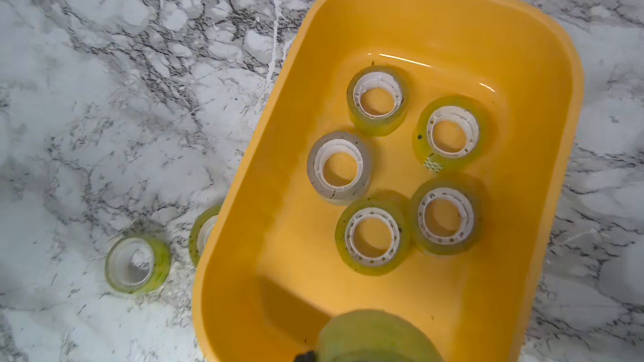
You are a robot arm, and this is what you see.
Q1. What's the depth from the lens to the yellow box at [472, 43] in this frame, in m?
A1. I'd estimate 0.223 metres.

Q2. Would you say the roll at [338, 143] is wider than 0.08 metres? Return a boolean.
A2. false

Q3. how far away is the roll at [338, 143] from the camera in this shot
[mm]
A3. Close to 238 millimetres.

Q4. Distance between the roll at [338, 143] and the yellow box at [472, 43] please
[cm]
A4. Around 11.0 centimetres.

